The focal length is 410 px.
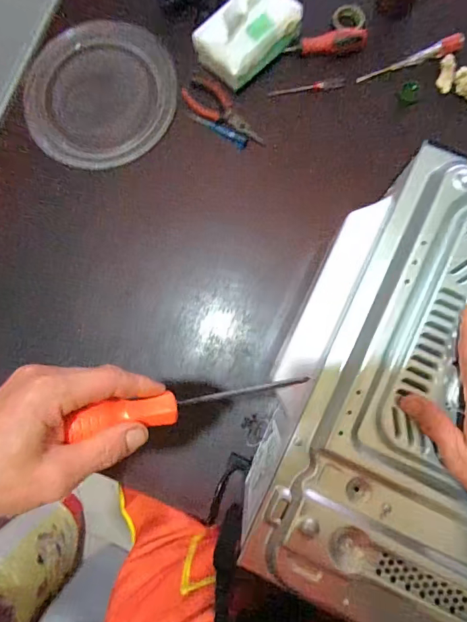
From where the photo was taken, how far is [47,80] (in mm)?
701

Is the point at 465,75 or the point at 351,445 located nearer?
the point at 351,445

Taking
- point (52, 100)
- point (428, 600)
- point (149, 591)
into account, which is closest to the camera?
point (428, 600)

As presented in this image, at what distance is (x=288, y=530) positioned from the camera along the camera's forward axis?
0.347m

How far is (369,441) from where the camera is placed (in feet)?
1.169

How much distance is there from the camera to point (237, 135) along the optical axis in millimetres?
648

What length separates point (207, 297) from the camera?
0.627m

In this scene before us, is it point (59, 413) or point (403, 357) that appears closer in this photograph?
point (59, 413)

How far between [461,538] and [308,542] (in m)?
0.130

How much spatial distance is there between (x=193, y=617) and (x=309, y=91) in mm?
721

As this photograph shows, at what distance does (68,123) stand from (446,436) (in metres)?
0.706

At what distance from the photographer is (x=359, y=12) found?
2.143 feet

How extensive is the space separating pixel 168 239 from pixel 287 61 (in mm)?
343

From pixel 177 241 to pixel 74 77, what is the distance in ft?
1.159

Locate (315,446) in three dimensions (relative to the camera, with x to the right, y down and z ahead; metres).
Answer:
(0.074, 0.121, 0.364)

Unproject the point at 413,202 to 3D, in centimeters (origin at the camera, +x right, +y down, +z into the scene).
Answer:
(17.1, -10.4, 38.5)

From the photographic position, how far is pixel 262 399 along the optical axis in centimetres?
59.4

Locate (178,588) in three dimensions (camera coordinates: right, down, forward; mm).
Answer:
(-63, 316, 461)

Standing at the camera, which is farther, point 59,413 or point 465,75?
point 465,75

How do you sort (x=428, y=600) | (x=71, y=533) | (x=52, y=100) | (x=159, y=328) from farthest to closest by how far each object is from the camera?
(x=71, y=533) > (x=52, y=100) > (x=159, y=328) > (x=428, y=600)

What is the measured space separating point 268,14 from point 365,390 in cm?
56.8

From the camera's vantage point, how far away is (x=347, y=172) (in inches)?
25.45

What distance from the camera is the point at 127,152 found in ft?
2.170
